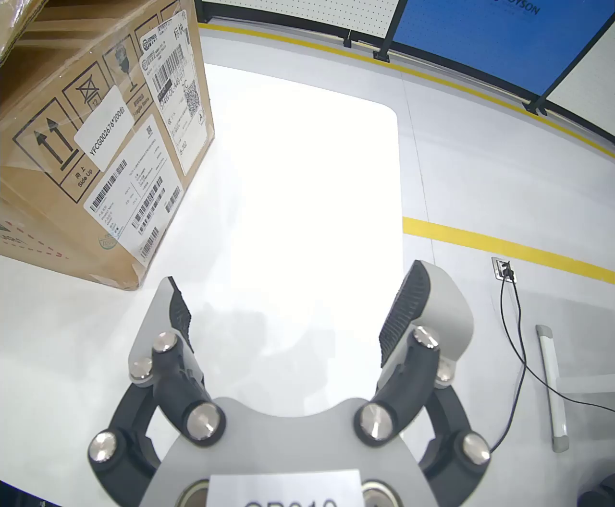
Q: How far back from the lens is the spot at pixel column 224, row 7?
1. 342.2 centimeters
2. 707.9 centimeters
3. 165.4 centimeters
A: 3
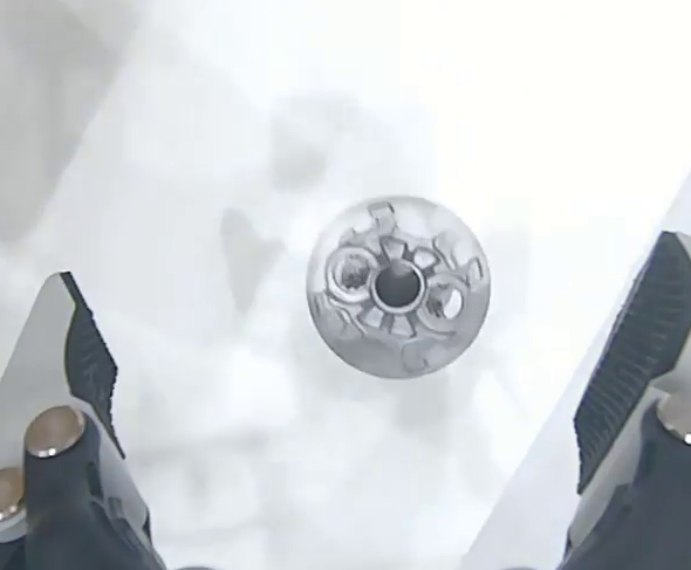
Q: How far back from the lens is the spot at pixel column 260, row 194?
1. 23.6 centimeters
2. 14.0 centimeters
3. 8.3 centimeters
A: 1
